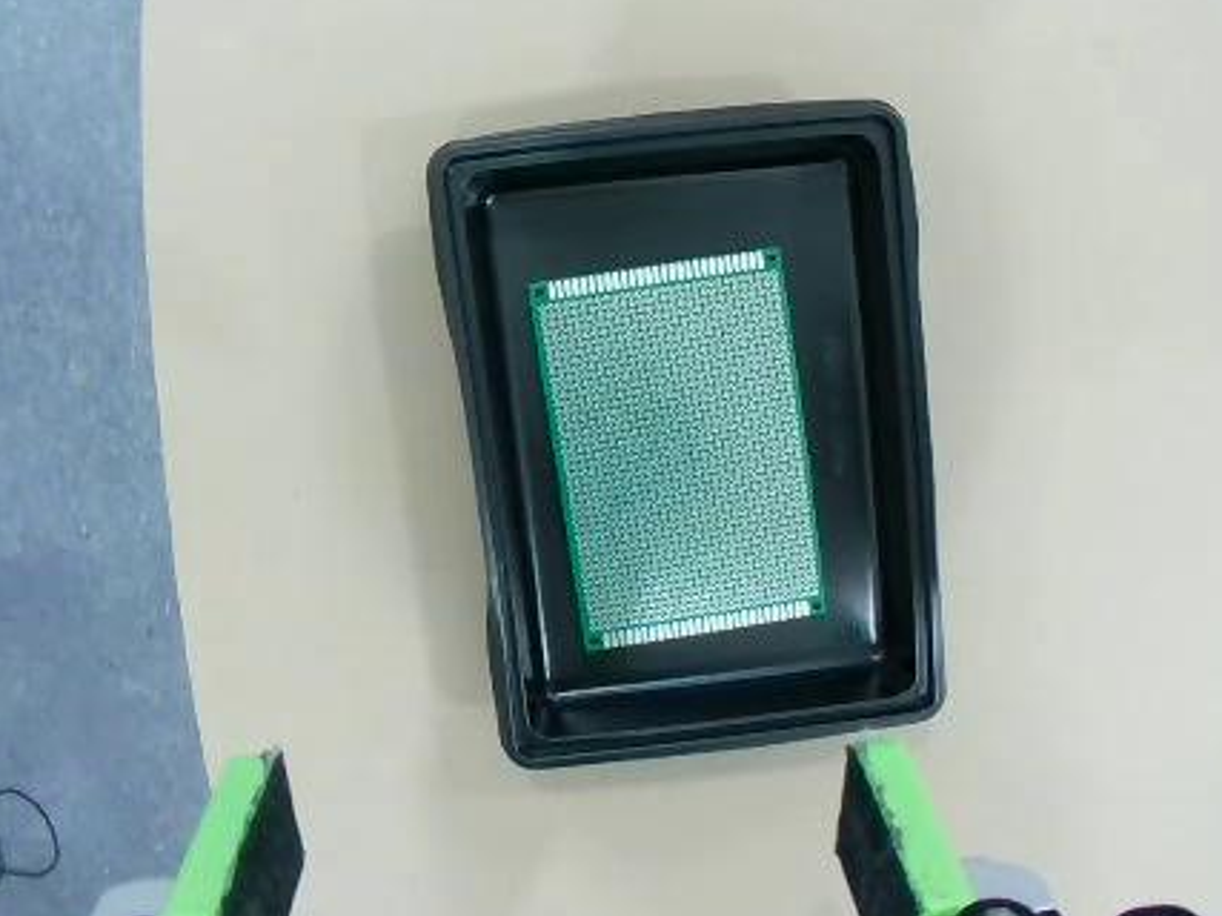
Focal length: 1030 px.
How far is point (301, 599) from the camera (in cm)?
33.4
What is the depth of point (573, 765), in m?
0.312
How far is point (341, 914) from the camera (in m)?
0.351
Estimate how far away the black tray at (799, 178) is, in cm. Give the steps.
Actual span ≈ 19.2 cm
Edges: (661, 114), (731, 746)
Span in pixels = √((731 - 661)² + (746 - 114)²) = 636 px
Depth = focal length × actual span / span in pixels = 1030 × 19.2 / 636 = 31.1 cm
